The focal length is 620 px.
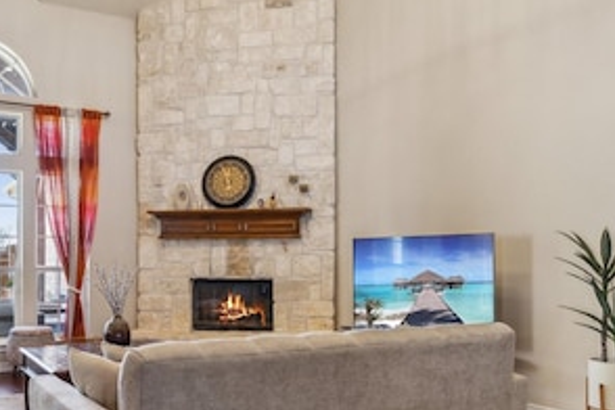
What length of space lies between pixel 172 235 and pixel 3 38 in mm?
2594

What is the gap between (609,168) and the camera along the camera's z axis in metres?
4.32

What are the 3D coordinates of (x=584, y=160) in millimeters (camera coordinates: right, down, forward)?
(1794, -274, 4459)

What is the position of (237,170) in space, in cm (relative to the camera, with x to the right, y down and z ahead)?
(-77, -35, 649)

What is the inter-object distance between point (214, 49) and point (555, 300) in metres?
4.16

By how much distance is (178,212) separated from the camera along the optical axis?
20.8 ft

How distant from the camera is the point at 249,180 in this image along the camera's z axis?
6.46m

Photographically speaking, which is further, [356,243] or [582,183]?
[356,243]

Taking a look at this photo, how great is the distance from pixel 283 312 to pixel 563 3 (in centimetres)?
358

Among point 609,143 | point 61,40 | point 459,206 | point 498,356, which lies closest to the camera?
point 498,356

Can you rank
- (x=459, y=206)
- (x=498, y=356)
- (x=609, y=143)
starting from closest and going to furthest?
(x=498, y=356) → (x=609, y=143) → (x=459, y=206)

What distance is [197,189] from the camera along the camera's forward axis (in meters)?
6.51

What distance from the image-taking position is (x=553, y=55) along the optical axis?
4.68 m

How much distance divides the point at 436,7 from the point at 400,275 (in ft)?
7.54

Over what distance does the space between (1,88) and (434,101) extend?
13.7 feet

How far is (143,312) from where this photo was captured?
6372mm

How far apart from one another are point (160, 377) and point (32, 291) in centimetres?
467

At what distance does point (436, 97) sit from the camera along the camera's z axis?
217 inches

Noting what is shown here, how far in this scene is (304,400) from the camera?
2.14 meters

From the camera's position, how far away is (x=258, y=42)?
6.69 metres

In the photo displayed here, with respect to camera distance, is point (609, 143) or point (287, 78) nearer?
point (609, 143)

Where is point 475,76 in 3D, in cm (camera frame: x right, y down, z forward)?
(127, -98, 519)

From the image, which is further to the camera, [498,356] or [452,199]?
[452,199]
